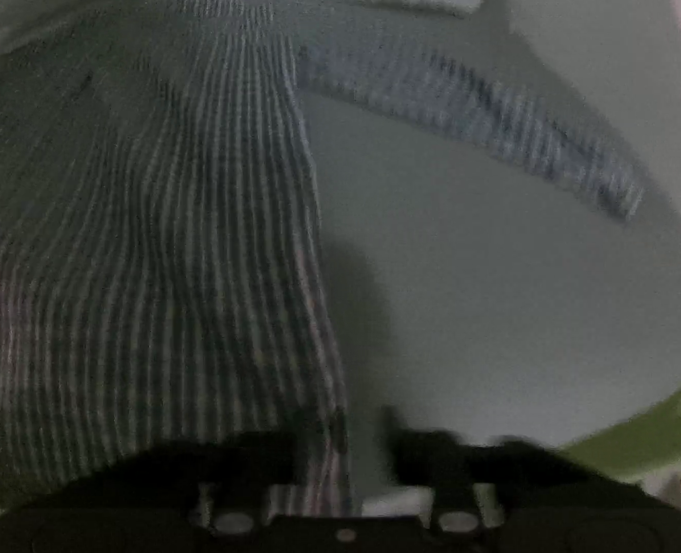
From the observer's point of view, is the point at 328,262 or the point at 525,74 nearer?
the point at 328,262

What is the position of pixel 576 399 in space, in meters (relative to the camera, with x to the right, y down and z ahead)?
(0.157, 0.078, 0.208)

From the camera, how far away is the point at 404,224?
26.7 cm

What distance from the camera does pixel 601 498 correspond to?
52 millimetres

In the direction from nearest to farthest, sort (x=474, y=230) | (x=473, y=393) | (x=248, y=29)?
(x=473, y=393) < (x=474, y=230) < (x=248, y=29)

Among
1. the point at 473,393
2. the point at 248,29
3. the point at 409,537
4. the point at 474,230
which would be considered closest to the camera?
the point at 409,537

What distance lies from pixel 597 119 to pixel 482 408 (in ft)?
1.600

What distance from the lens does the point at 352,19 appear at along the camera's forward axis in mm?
485

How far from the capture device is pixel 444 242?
10.37 inches

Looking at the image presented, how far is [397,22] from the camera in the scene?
50.1 centimetres

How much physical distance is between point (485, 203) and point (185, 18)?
0.525 metres

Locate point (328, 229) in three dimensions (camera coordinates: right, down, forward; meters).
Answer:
(-0.008, -0.032, 0.257)

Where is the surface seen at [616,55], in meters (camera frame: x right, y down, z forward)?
(0.392, -0.339, 0.375)

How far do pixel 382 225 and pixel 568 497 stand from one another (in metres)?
0.224

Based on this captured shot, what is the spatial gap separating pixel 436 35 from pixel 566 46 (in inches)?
8.74

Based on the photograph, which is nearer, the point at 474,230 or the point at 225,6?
the point at 474,230

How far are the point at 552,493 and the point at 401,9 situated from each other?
27.68 inches

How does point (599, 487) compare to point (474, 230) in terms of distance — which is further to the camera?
point (474, 230)

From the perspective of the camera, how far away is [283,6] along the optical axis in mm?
495

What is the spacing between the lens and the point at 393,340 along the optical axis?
219mm

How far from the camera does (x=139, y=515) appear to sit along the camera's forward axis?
50 mm

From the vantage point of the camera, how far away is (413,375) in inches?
8.20

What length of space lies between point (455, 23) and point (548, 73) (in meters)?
0.179
